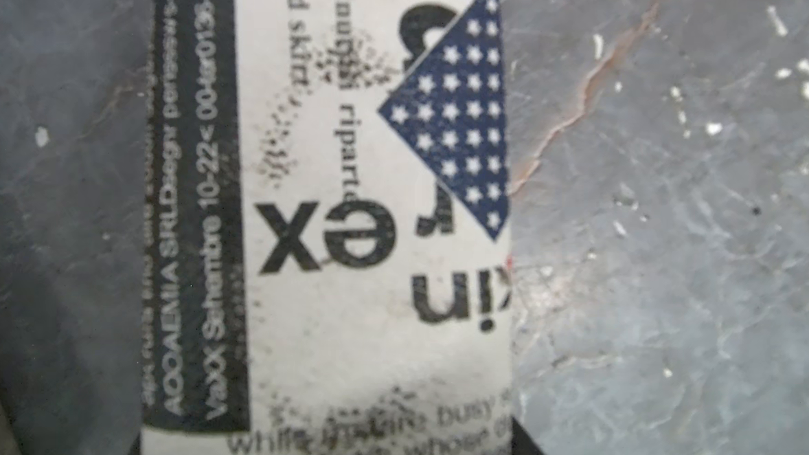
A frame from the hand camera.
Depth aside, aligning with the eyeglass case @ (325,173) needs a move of 0.1 inches to the left and 2.2 inches up.
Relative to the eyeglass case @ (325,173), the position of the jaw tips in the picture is lower.
